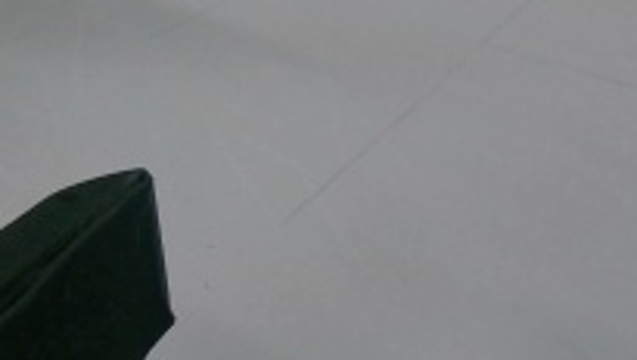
Is the point at <551, 181> or the point at <163, 4> the nearer one? -> The point at <551, 181>
What depth would a depth sensor at the camera report for the point at <383, 116>? (Unit: inches) No need to be exact. -> About 10 inches
The point at <296, 119> to the point at <610, 271>, how far? (Unit: inches) No need to be exact. -> About 5 inches
how about the point at <63, 206>, is it farther than 1 inch from the camera
True or false? -> True
Find the real distance, not the image one, between the point at <63, 206> and the point at <383, 116>. (Unit: inches) No need to be exact. -> About 7 inches
How far does the camera sit from the point at <610, 271>? (Unit: inches) No need to be exact. -> About 7 inches
Quick one: depth of the point at <212, 48>? (Unit: inches) No need to be exact. -> About 11 inches
Estimate the distance between the camera and the point at <296, 119>. (Unit: inches) No need to be exact. -> About 10 inches
